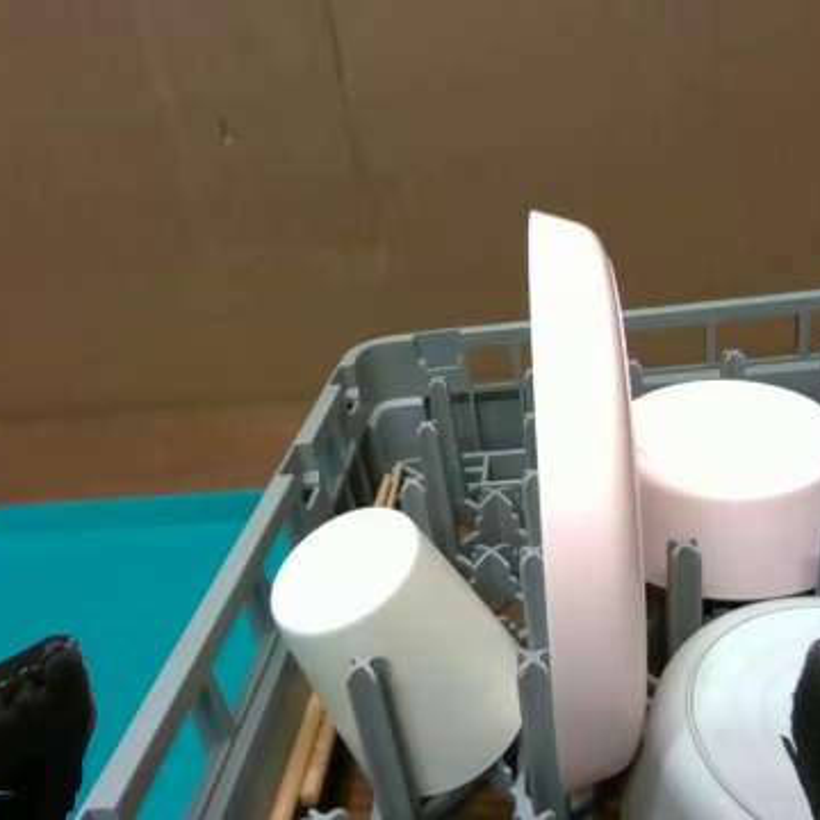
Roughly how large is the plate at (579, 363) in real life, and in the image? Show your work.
Actual size ≈ 14.4 cm
Edges: (573, 224), (605, 776)
Size in the image = √((605 - 573)² + (776 - 224)²) = 553 px
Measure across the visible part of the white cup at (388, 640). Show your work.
Actual size ≈ 10.2 cm
Edges: (307, 536), (486, 766)
Size in the image = √((486 - 307)² + (766 - 536)²) = 291 px
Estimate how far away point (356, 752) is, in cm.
24.8
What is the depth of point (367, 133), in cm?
55.7
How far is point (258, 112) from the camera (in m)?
0.560
